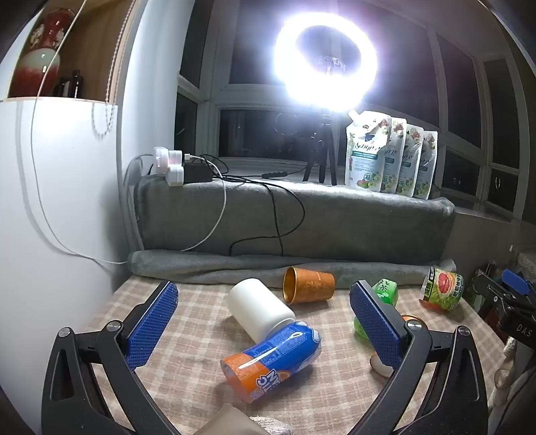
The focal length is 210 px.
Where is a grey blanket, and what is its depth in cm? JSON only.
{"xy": [188, 268], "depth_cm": 38.7}
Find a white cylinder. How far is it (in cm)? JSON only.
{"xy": [252, 304], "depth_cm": 27.0}
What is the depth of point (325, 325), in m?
0.309
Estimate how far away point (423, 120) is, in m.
0.952
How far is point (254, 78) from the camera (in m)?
0.923
